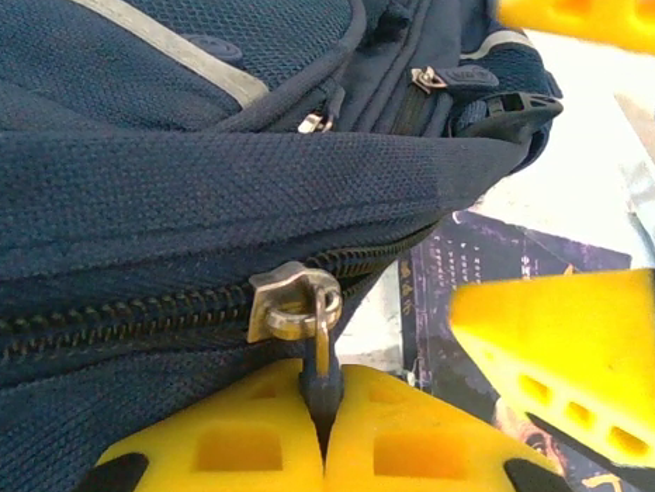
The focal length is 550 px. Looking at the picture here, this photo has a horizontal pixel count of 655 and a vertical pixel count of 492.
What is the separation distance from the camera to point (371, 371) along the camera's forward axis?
0.088m

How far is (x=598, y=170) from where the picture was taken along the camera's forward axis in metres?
0.433

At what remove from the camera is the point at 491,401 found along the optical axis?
25.4cm

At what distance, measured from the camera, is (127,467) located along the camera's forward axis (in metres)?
0.062

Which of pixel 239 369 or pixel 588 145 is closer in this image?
pixel 239 369

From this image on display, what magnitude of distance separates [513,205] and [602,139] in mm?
169

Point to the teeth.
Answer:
(55, 336)

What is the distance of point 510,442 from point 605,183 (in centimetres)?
41.8

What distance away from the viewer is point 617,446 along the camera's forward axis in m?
0.139

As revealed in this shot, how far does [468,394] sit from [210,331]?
197 millimetres

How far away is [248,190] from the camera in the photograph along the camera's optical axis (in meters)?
0.070

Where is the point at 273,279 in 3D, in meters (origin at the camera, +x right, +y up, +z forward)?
(-0.007, -0.004, 0.074)

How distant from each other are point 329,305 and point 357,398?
0.014 m

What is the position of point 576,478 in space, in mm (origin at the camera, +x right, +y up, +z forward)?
(116, -108, 259)

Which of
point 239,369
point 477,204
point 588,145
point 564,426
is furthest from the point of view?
point 588,145

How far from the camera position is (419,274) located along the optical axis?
267 millimetres

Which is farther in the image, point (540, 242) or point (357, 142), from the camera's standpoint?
point (540, 242)

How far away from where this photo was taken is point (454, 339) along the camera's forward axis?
0.259m
